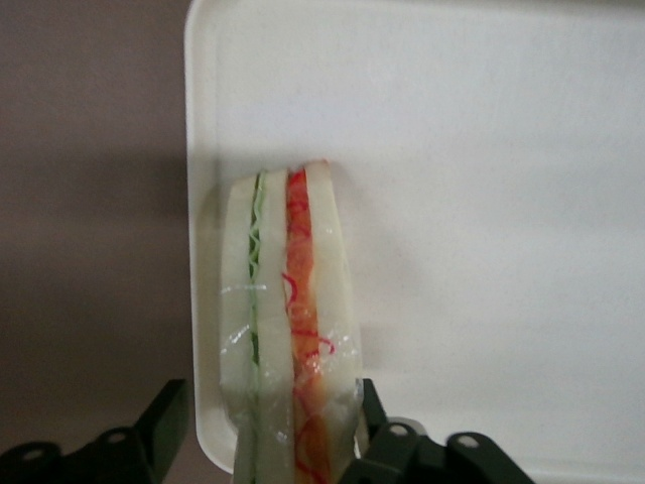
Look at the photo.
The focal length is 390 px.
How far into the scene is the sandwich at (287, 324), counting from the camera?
146 mm

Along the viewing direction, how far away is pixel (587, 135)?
186 mm

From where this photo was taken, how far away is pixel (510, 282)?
207 mm

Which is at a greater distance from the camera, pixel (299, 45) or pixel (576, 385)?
pixel (576, 385)

